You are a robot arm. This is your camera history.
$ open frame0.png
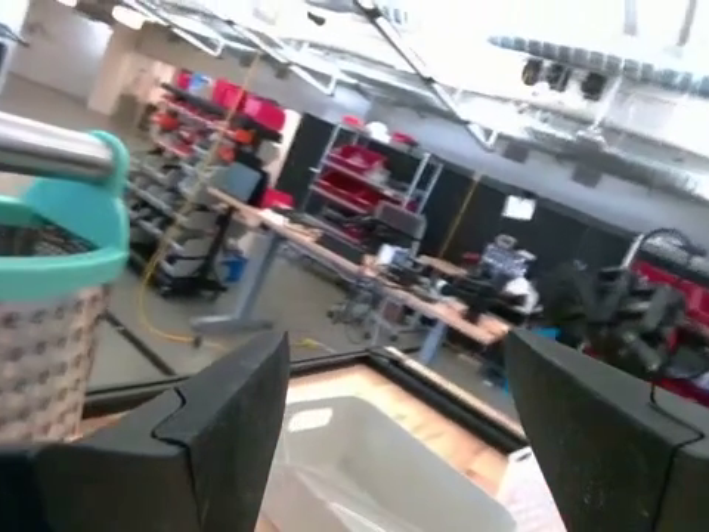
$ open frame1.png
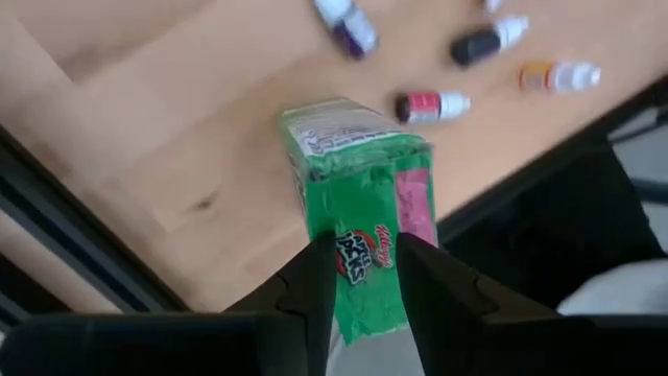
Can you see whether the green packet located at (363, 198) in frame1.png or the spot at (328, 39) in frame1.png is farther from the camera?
the spot at (328, 39) in frame1.png

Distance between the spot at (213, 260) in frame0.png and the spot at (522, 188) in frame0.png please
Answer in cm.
300 cm

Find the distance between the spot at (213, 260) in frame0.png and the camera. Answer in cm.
329 cm

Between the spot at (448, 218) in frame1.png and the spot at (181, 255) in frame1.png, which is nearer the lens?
the spot at (181, 255) in frame1.png

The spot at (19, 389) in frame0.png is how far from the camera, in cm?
22 cm

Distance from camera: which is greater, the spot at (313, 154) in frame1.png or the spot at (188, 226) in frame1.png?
the spot at (188, 226) in frame1.png

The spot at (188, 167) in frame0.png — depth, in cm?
305 cm

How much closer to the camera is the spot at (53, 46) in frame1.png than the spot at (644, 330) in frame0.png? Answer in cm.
37 cm

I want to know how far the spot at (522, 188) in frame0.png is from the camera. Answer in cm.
461 cm

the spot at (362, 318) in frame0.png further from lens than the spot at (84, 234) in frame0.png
yes

